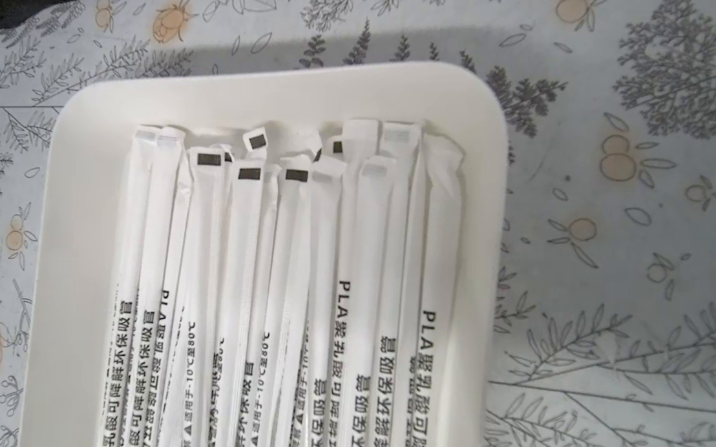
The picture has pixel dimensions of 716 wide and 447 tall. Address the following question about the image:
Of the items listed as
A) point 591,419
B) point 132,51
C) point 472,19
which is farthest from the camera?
point 132,51

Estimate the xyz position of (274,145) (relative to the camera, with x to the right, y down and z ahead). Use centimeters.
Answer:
(-3.7, -3.2, 18.9)

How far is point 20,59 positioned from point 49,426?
0.653 feet

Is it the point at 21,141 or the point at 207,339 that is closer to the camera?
the point at 207,339

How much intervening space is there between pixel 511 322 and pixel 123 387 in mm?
176

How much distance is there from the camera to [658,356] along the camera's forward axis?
17.3cm

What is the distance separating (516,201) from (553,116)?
1.29 inches

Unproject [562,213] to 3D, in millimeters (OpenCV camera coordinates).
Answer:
(74, -3, 183)

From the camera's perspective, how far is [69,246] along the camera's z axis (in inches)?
7.13

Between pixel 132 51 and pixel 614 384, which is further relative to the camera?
pixel 132 51

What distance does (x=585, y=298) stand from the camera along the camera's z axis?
0.584 ft

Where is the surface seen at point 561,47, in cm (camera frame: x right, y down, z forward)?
(7.5, -6.2, 19.0)

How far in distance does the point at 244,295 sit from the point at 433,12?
138 mm

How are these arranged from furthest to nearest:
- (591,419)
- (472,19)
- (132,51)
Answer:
1. (132,51)
2. (472,19)
3. (591,419)

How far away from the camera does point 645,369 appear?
0.568 ft

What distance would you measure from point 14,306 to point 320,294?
0.605 feet

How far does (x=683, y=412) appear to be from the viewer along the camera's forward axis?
0.170m

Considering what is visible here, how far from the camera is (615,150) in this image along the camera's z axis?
0.183m

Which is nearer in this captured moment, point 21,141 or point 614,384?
point 614,384

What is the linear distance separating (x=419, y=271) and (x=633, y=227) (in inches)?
2.95

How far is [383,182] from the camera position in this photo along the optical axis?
0.613 feet

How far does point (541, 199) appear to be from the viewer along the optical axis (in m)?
0.184

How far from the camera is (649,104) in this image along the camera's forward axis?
18.3 cm
